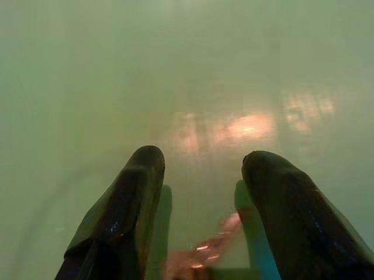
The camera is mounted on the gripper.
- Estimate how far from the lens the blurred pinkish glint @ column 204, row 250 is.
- 10.9 centimetres
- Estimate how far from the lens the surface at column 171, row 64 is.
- 15.3 centimetres
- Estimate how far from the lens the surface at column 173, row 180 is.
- 12.5 centimetres
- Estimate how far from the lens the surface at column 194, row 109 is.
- 13.9 centimetres
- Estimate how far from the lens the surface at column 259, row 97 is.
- 13.7 centimetres
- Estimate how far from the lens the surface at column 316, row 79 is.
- 13.6 centimetres
